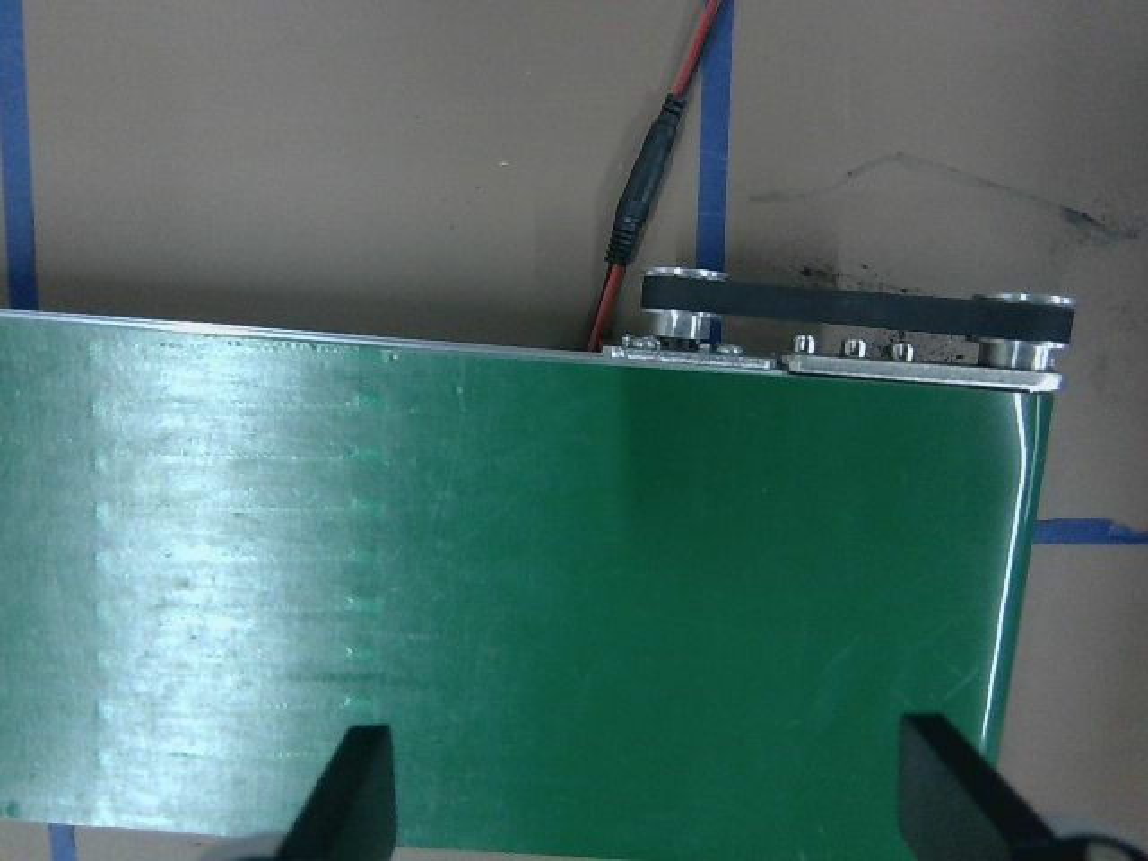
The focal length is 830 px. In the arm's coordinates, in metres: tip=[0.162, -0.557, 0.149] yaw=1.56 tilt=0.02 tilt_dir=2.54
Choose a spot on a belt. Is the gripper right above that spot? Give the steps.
Belt: pixel (537, 591)
Spot straight below the gripper: (618, 609)
Offset right in the picture ≈ -0.023 m
Offset up in the picture ≈ 0.006 m
Picture right, in the arm's axes = (cos(yaw), sin(yaw)) = (cos(1.56), sin(1.56)) = (0.011, 1.000)
Picture up, in the arm's axes = (-sin(yaw), cos(yaw)) = (-1.000, 0.011)
Move = offset right * picture right + offset up * picture up = -0.023 * (0.011, 1.000) + 0.006 * (-1.000, 0.011) = (-0.006, -0.023) m
New position = tip + move = (0.162, -0.557) + (-0.006, -0.023) = (0.156, -0.580) m
Length of the move = sqrt((-0.006)^2 + (-0.023)^2) = 0.024 m
Lined up (within 0.02 m)? 0.024 >= 0.02, so no
